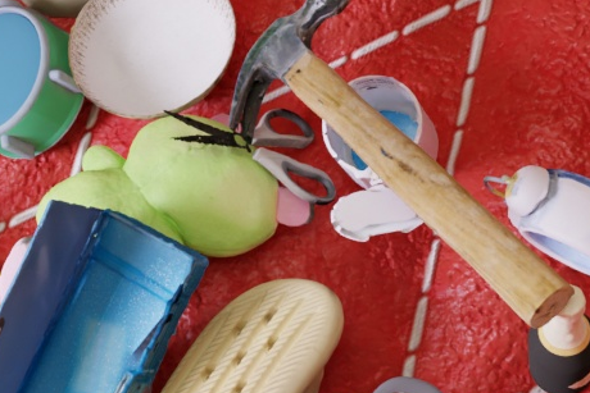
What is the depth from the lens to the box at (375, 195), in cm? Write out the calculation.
Edge pixels: (365, 76), (365, 242)
Actual span across the line of sight ≈ 12.3 cm
Span in the image = 242 - 76 = 166 px
Focal length ≈ 1180 px
Depth = focal length * actual span / span in the image = 1180 * 12.3 / 166 = 87.4 cm
